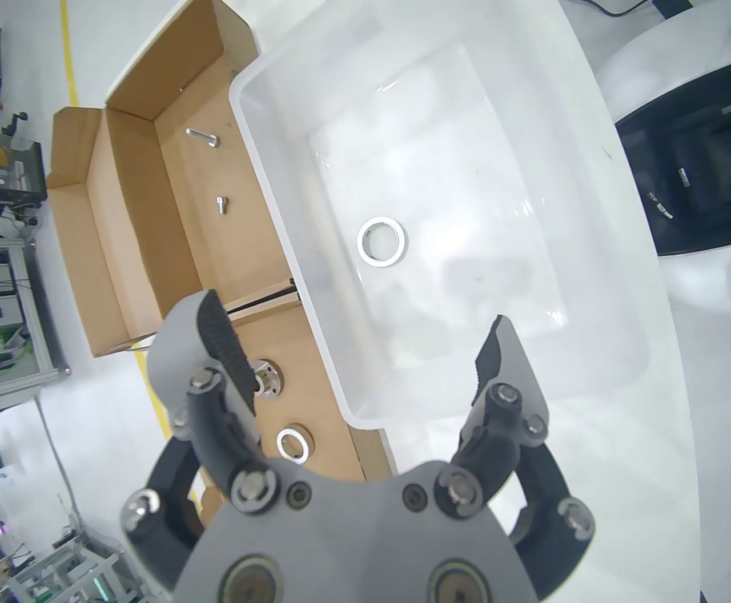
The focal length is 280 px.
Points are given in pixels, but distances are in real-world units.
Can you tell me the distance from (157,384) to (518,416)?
10.8 cm

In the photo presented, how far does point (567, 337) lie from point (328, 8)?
1.022 ft

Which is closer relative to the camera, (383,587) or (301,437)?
(383,587)

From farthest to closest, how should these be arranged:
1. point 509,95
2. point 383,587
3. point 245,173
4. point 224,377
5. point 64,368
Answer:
point 64,368 → point 245,173 → point 509,95 → point 224,377 → point 383,587

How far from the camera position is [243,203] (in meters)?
0.338

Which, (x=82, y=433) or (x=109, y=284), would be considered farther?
(x=82, y=433)

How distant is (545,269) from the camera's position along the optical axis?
22.6cm

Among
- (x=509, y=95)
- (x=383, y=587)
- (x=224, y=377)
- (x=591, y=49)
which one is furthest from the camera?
(x=591, y=49)

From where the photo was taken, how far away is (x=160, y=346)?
0.084 meters

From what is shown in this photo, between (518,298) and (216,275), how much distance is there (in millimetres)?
365

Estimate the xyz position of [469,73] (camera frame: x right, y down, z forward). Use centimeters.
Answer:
(9.8, -20.0, 22.5)

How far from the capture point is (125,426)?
189.6 cm

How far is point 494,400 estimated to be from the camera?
0.079 m

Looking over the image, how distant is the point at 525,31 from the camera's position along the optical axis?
0.666 ft

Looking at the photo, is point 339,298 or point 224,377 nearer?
point 224,377

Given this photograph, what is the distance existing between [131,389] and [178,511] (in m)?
2.307

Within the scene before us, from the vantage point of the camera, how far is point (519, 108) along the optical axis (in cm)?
21.5

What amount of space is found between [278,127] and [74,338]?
2820 millimetres

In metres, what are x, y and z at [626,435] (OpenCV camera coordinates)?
(0.234, 0.113, 0.218)

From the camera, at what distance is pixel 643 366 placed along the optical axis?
0.133 m

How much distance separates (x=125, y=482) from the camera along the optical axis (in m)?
2.061

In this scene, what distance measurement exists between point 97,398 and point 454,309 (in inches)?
112.15

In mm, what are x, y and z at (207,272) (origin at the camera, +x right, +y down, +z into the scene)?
(-210, -46, 381)
